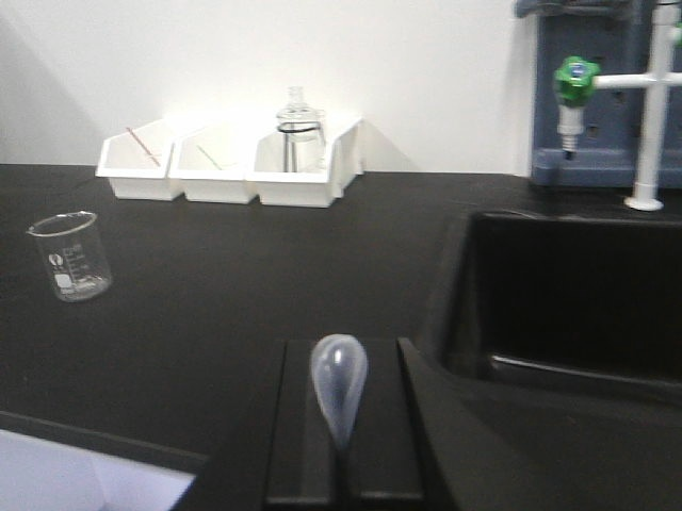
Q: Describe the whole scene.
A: A dark benchtop runs across the view, with a clear beaker on the left and a row of white bins along the back, one of them with a glass vessel at it. On the right is a black sink with a white fixture carrying a green-handled tap, and something blue-grey stands behind it. A dark gripper with a pale, rounded tip reaches in from the bottom of the frame.
Q: Given 400 mm, is point x=518, y=149 nearer the camera than that?
A: no
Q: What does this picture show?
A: It shows a black lab bench with a sink, some glassware and white bins, seen from a camera that has a gripper in front of it.
Q: How much more depth does point x=531, y=310 have than point x=153, y=463?
A: 391 mm
Q: Can you tell if point x=188, y=214 is closer to the camera than point x=223, y=427?
A: no
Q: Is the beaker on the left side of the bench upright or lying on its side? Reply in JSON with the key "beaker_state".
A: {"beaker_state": "upright"}
Q: Depth comparison between the black sink @ x=575, y=289 and point x=96, y=384: which is farther?
A: the black sink @ x=575, y=289
